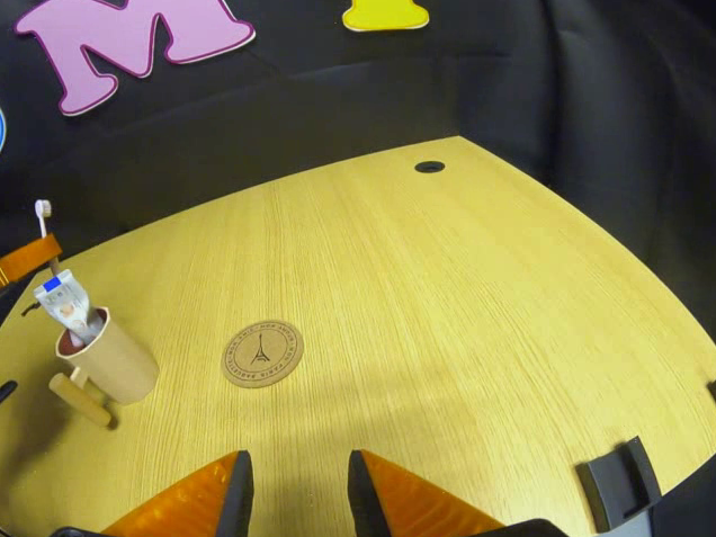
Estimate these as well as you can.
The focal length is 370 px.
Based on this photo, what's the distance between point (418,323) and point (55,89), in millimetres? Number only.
723
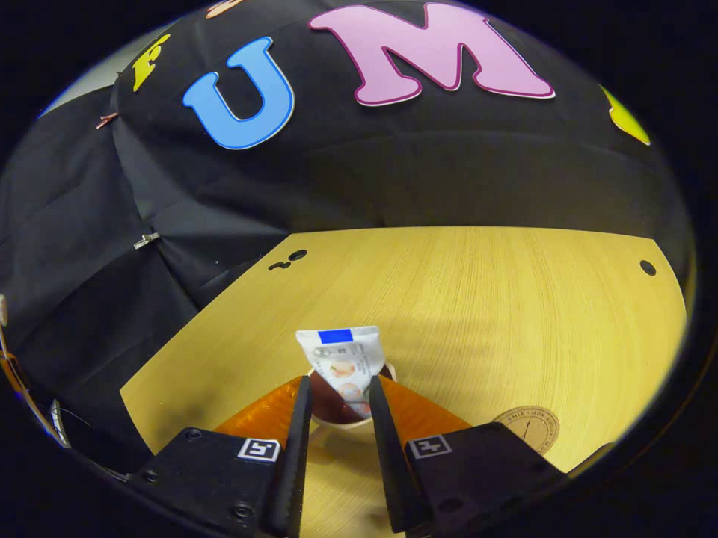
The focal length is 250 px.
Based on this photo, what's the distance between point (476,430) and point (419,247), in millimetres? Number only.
469
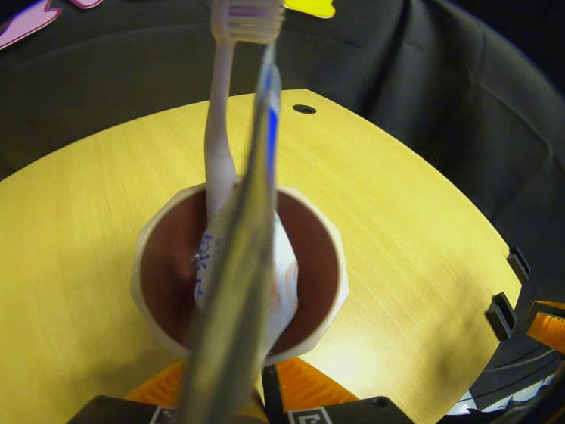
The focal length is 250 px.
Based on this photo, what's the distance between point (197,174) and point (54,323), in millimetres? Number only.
274
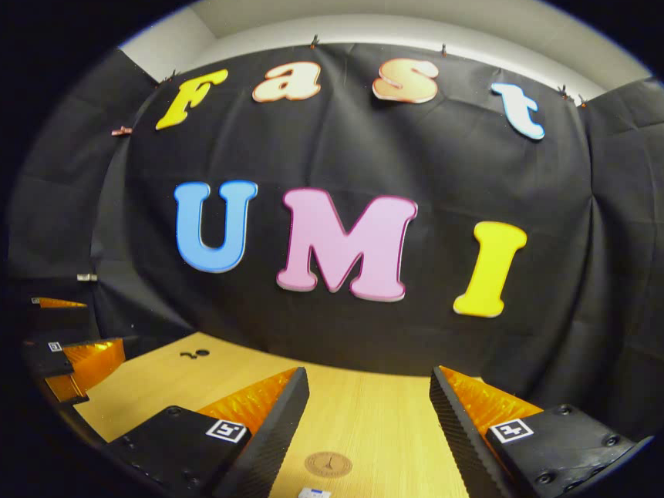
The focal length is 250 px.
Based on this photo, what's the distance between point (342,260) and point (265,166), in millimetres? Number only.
408
